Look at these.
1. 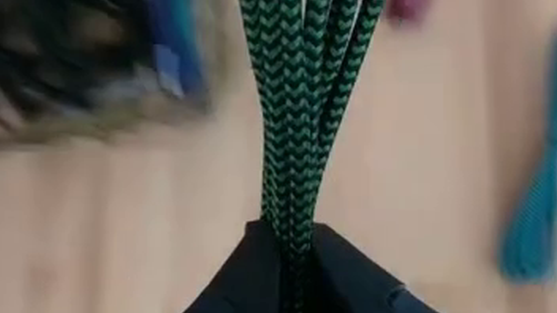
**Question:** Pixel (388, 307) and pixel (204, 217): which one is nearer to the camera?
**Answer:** Pixel (388, 307).

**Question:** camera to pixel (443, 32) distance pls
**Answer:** 13.4 inches.

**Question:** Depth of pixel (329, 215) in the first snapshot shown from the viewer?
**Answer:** 12.8 inches.

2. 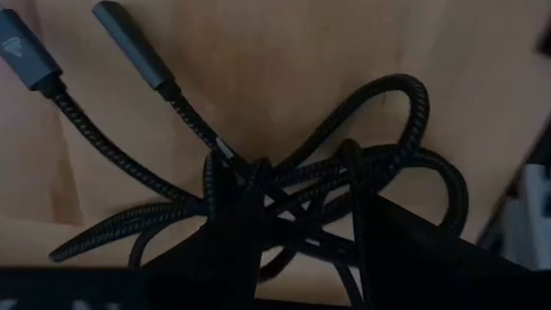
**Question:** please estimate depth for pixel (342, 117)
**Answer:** 4.9 inches.

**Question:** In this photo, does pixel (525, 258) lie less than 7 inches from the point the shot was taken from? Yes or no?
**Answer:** Yes.

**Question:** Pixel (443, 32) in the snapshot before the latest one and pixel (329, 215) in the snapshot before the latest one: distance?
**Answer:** 5.5 inches.

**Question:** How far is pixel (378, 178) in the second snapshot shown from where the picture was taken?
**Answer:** 4.3 inches.

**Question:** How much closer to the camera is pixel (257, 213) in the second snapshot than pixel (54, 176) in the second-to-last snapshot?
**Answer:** 9.7 inches.

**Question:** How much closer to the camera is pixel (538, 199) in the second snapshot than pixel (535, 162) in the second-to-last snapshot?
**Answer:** 7.7 inches.

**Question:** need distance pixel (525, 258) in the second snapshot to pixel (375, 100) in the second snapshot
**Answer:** 3.6 inches.

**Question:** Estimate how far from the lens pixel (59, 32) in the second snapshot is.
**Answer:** 4.7 inches.

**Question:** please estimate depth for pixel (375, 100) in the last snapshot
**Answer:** 5.0 inches.

